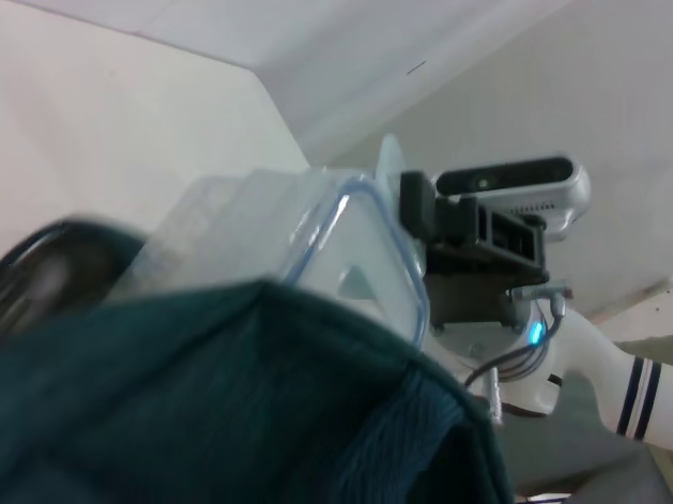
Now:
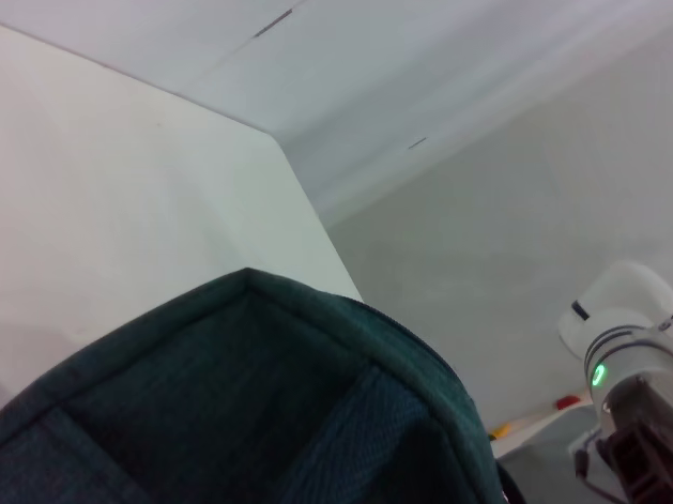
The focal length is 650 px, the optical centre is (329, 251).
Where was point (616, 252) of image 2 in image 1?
[623, 173]
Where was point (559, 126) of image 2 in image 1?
[564, 42]
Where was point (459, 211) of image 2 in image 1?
[460, 136]
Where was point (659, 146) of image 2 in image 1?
[670, 60]
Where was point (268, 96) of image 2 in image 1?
[237, 29]
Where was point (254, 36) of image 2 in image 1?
out of view
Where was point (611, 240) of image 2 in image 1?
[618, 161]
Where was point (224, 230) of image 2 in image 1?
[189, 182]
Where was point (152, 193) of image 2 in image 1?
[103, 148]
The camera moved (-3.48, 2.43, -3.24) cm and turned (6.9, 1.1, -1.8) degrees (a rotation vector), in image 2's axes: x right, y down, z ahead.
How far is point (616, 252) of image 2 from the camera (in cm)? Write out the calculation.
In image 1: (623, 173)
Lens distortion: small
With the camera's turn undone = (623, 173) rotated by (-6.9, -1.1, 1.8) degrees = (607, 261)
Disparity in x = 607 - 616 = -9 px, too small to triangulate
Depth by eye: about 156.0 cm
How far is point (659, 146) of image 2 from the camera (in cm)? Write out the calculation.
In image 1: (670, 60)
Lens distortion: small
With the camera's turn undone = (670, 60) rotated by (-6.9, -1.1, 1.8) degrees = (650, 154)
Disparity in x = 650 - 659 = -9 px, too small to triangulate
Depth by eye: about 150.5 cm
